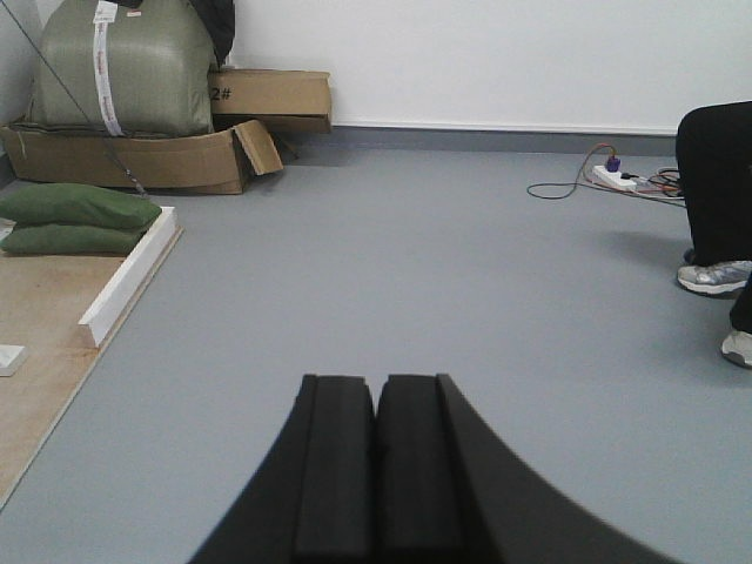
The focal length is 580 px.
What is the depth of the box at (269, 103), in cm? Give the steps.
Real size: about 24.0 cm
Opposite edges: (269, 129), (271, 70)
Size in the image = sqrt((271 - 269)^2 + (129 - 70)^2) = 59 px
Depth = focal length * real size / size in the image = 580 * 24.0 / 59 = 235.9 cm
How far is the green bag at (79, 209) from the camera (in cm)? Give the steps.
Real size: about 12.8 cm
Opposite edges: (79, 223), (81, 184)
Size in the image = sqrt((81 - 79)^2 + (223 - 184)^2) = 39 px
Depth = focal length * real size / size in the image = 580 * 12.8 / 39 = 190.4 cm
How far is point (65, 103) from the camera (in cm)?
208.3
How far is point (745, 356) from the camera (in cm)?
148.3
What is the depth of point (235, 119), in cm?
242.2
